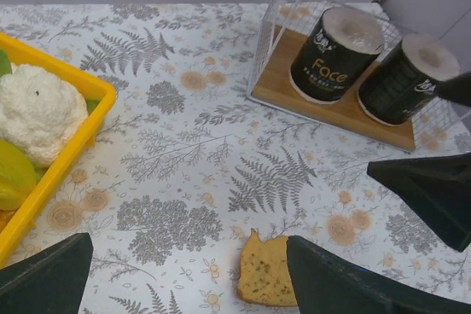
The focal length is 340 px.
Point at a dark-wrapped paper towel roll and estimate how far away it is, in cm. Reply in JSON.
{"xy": [345, 43], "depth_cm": 45.4}
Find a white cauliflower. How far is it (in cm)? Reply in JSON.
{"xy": [36, 109], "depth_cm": 34.3}
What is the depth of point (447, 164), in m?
0.19
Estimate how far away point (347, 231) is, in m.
0.47
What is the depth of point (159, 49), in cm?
53.6
